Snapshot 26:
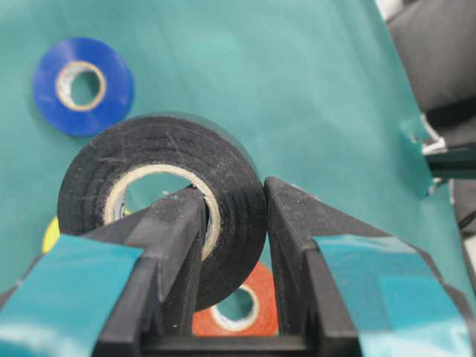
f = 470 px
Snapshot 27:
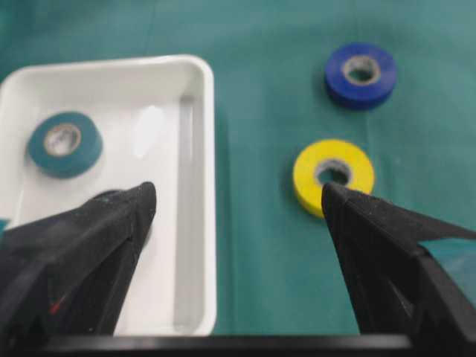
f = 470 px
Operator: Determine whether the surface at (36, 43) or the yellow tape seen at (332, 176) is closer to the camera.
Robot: The yellow tape seen at (332, 176) is nearer.
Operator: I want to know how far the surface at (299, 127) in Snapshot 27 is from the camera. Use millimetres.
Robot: I'd say 492 mm.
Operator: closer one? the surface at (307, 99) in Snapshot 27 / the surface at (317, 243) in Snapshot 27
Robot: That's the surface at (317, 243) in Snapshot 27.
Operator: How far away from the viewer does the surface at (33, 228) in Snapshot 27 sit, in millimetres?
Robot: Around 111 mm.
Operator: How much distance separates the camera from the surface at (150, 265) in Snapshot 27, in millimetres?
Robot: 438 mm.
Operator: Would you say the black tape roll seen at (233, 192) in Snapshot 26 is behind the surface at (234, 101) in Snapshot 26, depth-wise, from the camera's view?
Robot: no
